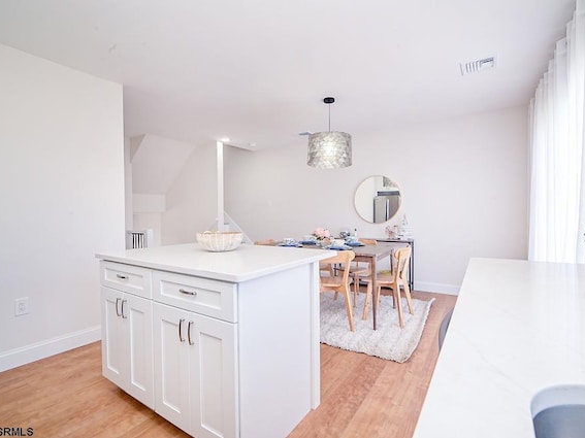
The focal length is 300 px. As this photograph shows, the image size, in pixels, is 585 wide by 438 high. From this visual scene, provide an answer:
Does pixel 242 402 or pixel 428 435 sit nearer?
pixel 428 435

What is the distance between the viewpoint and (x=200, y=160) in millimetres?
5707

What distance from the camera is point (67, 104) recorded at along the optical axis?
269 cm

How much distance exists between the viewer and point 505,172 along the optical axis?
12.0ft

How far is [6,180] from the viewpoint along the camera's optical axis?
93.8 inches

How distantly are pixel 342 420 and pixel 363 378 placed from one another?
46 cm

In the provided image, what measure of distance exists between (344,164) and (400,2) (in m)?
1.64

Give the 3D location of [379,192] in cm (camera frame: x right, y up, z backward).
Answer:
(134, 41, -458)

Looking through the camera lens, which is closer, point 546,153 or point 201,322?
point 201,322

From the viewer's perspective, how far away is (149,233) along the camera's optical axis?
3.46 metres

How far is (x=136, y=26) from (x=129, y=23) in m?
0.04

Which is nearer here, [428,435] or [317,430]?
[428,435]

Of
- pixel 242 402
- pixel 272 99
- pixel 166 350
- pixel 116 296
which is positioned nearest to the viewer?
pixel 242 402

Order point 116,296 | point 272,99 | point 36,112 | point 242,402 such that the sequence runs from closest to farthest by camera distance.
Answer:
point 242,402 < point 116,296 < point 36,112 < point 272,99

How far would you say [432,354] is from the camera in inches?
92.2

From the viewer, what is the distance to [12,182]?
2410 millimetres

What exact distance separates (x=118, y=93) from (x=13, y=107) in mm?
816

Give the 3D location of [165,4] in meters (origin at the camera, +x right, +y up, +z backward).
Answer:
(-0.76, 1.29, -1.86)

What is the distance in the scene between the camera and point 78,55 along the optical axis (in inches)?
96.5

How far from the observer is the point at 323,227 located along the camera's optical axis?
5.15 metres

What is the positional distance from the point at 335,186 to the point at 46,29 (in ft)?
12.5

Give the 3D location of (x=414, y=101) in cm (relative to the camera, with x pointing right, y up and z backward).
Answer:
(137, 132, -334)

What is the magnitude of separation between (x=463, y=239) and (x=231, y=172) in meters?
4.58
